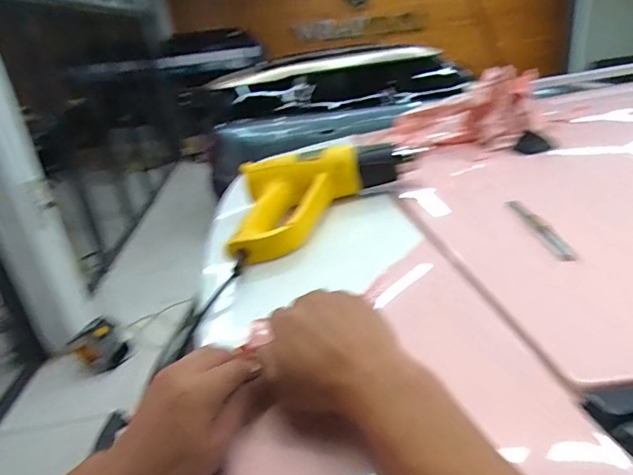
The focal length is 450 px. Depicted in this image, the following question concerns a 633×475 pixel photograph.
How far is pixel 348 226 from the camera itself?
0.567m

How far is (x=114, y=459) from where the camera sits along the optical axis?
307mm

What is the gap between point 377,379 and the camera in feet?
0.938

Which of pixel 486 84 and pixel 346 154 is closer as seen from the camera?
pixel 346 154

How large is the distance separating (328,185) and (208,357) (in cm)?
32.2

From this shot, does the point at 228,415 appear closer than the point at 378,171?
Yes

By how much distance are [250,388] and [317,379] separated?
2.76 inches

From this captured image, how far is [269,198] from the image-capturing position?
0.614 m

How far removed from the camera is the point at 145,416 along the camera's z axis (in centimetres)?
30.5

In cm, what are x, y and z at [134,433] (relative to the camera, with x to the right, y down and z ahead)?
(-12.1, 13.1, 30.5)

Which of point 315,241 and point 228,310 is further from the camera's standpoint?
point 315,241

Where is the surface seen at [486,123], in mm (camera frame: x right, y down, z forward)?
(277, -186, 717)

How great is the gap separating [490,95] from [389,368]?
605 millimetres

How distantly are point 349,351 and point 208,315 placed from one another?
235 millimetres

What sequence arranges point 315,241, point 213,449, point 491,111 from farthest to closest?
point 491,111 > point 315,241 > point 213,449

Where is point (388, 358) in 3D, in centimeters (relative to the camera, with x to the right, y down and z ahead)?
(4.7, 7.9, 29.2)

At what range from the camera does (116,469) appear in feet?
0.983

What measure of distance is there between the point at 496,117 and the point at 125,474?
0.682 m

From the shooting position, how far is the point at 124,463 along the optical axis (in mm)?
299

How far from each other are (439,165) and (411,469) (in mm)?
504

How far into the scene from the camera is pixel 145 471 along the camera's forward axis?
297 millimetres

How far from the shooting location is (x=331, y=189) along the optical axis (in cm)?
61.9

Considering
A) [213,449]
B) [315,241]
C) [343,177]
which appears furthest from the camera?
[343,177]
